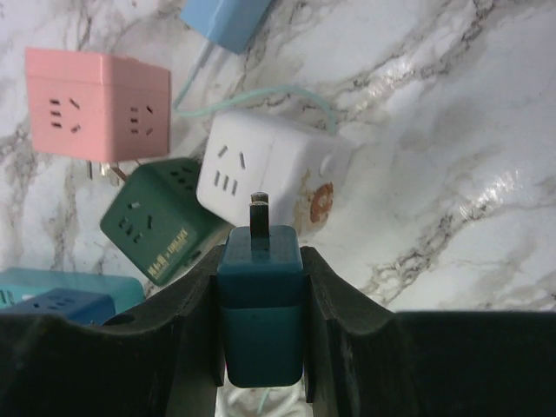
From the image, the width of the plug near [259, 273] is estimated at 1 inch.
From the lens, the plug near [259, 273] is about 4 inches away.
Between the white adapter near [274, 155] and the red cube adapter near [99, 106], the object deeper in the scene is the red cube adapter.
The 3D distance between the red cube adapter near [99, 106] and the plug near [259, 273] comes to 6 inches.
